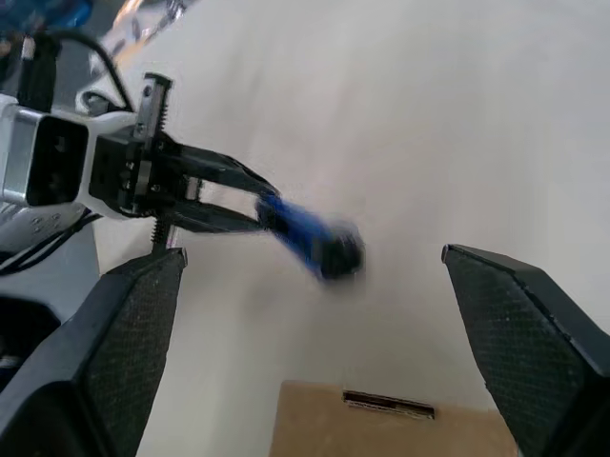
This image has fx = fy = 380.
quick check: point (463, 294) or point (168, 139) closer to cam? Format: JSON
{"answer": "point (463, 294)"}

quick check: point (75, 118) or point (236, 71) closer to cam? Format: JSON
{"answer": "point (75, 118)"}

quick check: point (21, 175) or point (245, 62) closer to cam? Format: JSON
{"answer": "point (21, 175)"}

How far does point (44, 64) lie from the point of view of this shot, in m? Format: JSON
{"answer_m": 0.158}

